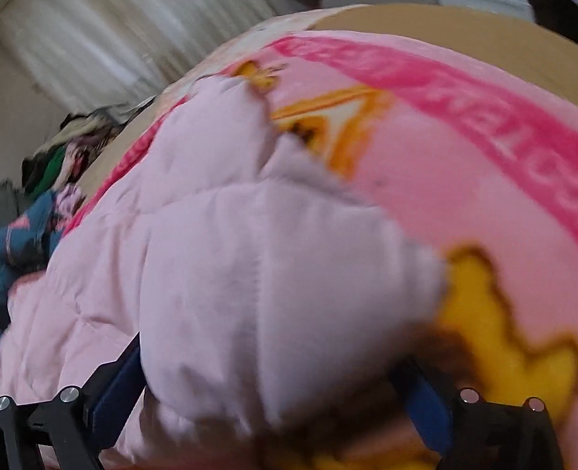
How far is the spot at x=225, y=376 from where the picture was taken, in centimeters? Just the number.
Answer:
7
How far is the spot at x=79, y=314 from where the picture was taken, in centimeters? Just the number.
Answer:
12
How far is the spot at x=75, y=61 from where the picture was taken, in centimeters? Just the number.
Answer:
165
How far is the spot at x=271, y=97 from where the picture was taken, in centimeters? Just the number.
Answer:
38
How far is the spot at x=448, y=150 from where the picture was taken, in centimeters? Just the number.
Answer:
17
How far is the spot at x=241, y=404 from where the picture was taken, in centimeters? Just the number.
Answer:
7
